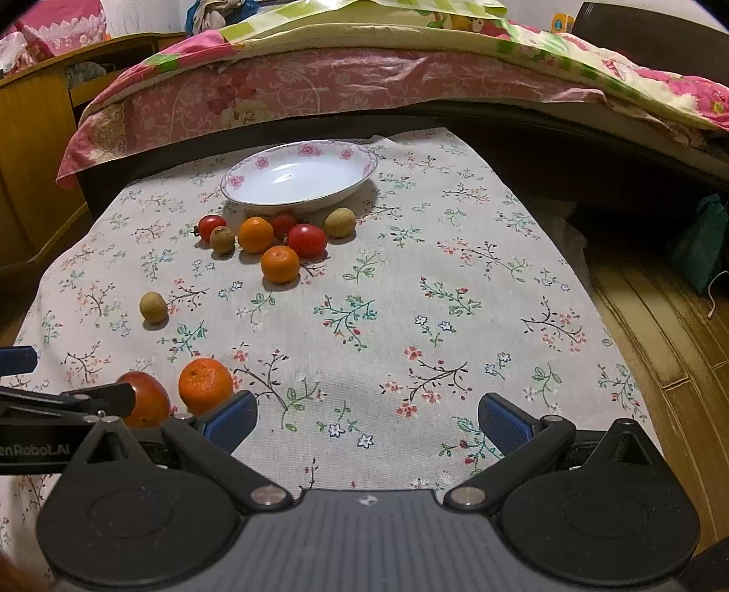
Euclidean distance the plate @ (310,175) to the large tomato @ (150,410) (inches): 12.9
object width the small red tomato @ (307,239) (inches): 1.3
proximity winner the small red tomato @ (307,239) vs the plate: small red tomato
